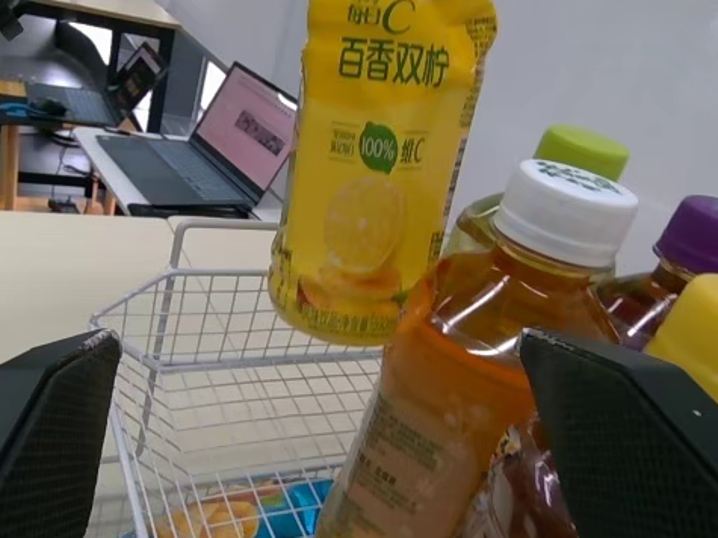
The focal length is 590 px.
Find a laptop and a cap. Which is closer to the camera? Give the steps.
Laptop: pixel (222, 168), depth ≈ 123.8 cm
Cap: pixel (572, 215), depth ≈ 15.5 cm
Comparison: 15.5 < 123.8
Answer: cap
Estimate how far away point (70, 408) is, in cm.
7.8
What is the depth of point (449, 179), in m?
0.203
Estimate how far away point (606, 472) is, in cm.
7.9
